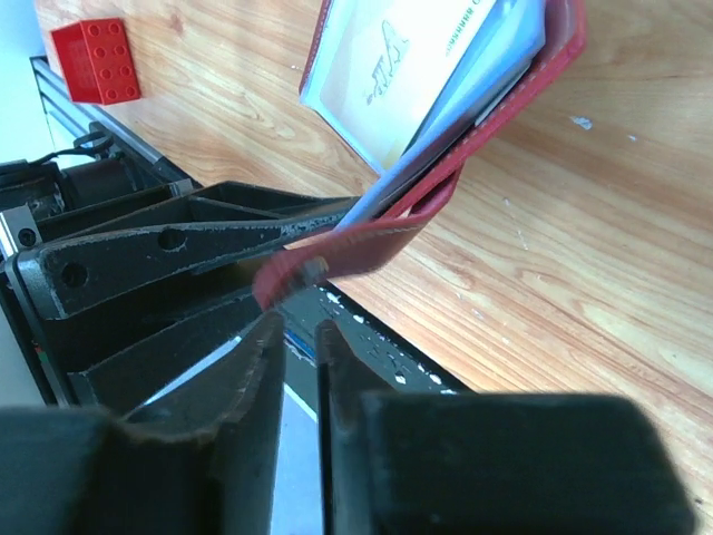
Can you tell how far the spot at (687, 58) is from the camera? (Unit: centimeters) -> approximately 13.7 cm
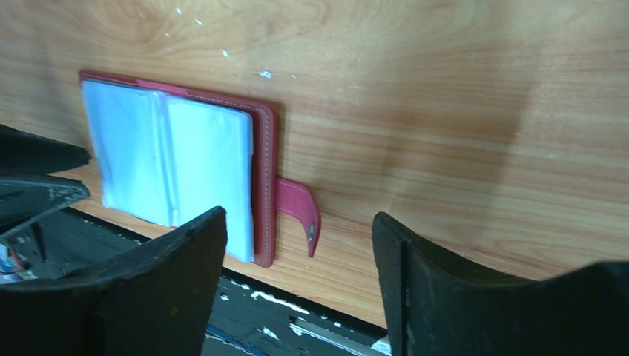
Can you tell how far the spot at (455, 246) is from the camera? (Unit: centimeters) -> approximately 15.1 cm
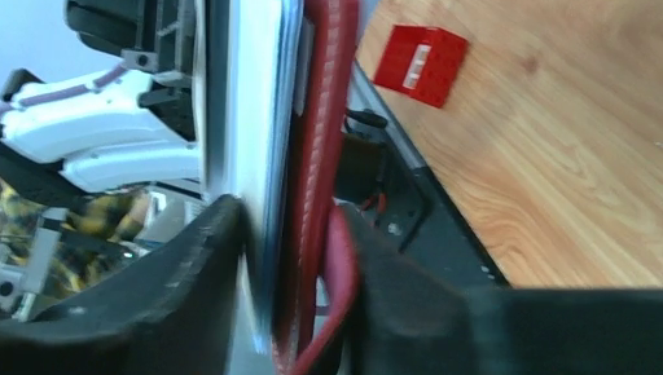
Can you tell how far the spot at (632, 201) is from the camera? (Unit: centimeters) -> approximately 29.3 cm
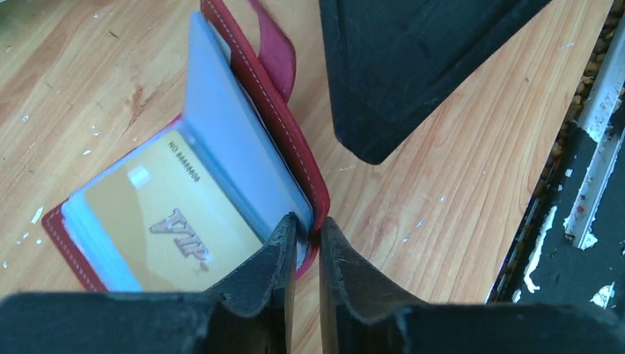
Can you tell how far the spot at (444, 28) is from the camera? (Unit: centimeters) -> approximately 6.9 cm
